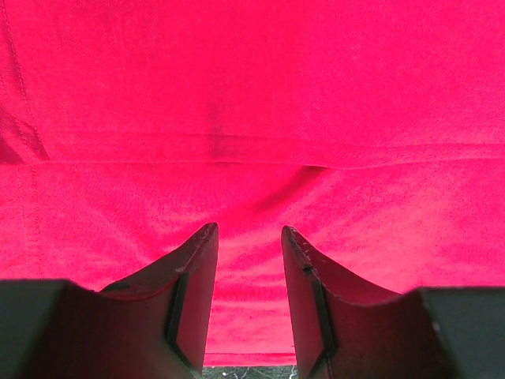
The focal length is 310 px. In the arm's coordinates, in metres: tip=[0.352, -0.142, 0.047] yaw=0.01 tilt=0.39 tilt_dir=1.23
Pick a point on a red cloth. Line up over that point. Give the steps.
Red cloth: at (342, 120)
Spot straight below the gripper: (242, 198)
Offset right in the picture ≈ 0.052 m
Offset up in the picture ≈ 0.045 m
Picture right, in the arm's axes = (cos(yaw), sin(yaw)) = (cos(0.01), sin(0.01)) = (1.000, 0.010)
Picture up, in the arm's axes = (-sin(yaw), cos(yaw)) = (-0.010, 1.000)
Move = offset right × picture right + offset up × picture up = 0.052 × (1.000, 0.010) + 0.045 × (-0.010, 1.000) = (0.052, 0.046) m
Target = tip + move = (0.352, -0.142) + (0.052, 0.046) = (0.404, -0.096) m
Length of the move = √(0.052² + 0.046²) = 0.069 m
Lined up already (within 0.02 m)? 0.069 ≥ 0.02, so no
